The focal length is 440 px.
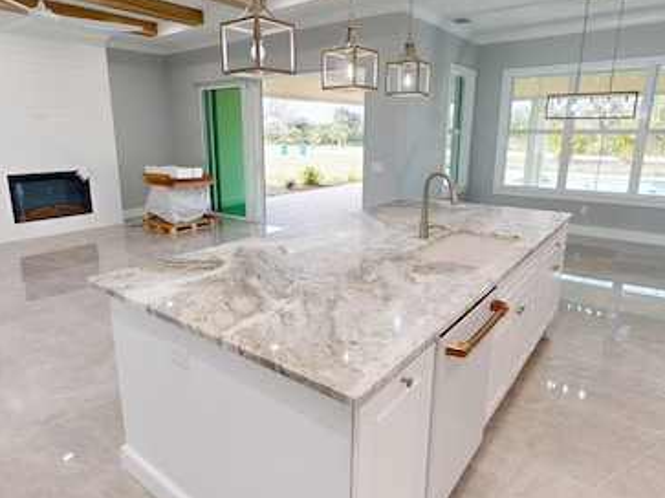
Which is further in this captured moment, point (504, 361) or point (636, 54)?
point (636, 54)

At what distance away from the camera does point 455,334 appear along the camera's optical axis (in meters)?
1.46

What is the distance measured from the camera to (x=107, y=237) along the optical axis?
5882 mm

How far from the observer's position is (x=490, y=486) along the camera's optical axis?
6.28 feet

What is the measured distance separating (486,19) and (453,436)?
5.17 m

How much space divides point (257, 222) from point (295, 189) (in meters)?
4.51

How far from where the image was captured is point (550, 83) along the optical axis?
610 cm

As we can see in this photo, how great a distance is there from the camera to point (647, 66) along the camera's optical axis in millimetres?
5413

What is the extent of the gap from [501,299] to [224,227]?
16.5ft

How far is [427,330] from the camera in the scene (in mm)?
1320

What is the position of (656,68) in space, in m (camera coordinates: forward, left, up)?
(5.38, -3.88, 2.17)

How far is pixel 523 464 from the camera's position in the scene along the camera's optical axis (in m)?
2.04

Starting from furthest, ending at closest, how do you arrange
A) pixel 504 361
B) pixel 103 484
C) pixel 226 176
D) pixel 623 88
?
pixel 226 176
pixel 623 88
pixel 504 361
pixel 103 484

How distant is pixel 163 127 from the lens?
24.2 feet

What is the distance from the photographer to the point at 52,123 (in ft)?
18.7

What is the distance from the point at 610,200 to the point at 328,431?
6128mm

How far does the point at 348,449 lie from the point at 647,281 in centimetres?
445

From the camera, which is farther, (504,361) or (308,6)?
(308,6)

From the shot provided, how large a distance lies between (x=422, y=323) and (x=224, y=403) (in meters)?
0.67

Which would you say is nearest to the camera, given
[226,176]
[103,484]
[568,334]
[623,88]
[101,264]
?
[103,484]

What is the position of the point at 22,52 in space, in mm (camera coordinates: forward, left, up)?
(5299, 3851, 2450)

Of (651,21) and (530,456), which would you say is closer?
(530,456)

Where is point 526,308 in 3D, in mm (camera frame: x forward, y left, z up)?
(2434, -1034, -313)
